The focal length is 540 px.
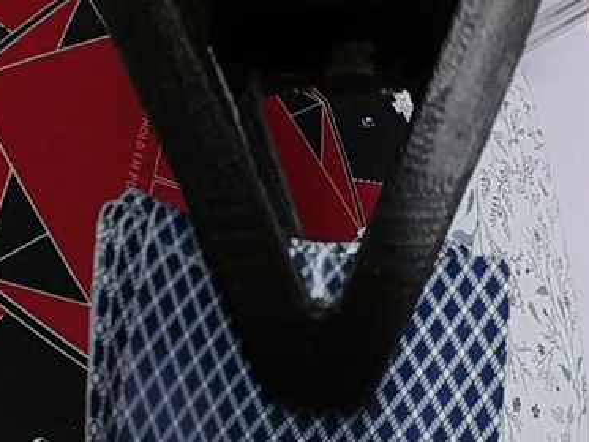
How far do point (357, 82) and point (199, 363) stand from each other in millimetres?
71

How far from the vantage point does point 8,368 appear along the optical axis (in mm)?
218

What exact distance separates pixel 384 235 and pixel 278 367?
0.87 inches

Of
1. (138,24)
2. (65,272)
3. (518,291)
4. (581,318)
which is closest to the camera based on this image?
(138,24)

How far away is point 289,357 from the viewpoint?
70mm

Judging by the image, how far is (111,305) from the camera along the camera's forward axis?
0.072 metres

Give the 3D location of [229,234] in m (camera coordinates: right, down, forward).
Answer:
(-0.008, 0.002, 0.070)

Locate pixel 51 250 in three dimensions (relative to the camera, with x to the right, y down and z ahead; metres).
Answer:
(-0.122, 0.013, 0.251)

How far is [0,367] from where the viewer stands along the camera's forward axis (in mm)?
216

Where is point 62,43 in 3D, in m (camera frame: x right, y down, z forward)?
(-0.139, -0.110, 0.295)

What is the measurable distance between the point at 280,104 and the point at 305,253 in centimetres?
32.9

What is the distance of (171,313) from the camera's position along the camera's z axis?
0.072 m

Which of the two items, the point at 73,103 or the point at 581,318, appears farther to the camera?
the point at 581,318

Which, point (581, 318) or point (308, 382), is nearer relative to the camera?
point (308, 382)

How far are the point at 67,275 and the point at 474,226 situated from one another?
0.383 metres

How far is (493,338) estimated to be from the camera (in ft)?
0.225

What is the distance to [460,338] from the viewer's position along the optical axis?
0.069 m

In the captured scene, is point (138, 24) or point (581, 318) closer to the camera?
point (138, 24)

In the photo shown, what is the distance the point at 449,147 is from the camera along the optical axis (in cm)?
6.5

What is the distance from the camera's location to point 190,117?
0.067m

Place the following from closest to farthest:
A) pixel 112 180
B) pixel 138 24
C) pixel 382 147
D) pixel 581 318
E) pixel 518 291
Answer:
1. pixel 138 24
2. pixel 112 180
3. pixel 382 147
4. pixel 518 291
5. pixel 581 318

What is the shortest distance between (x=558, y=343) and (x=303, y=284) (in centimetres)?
57.2

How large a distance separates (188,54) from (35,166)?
0.230 metres
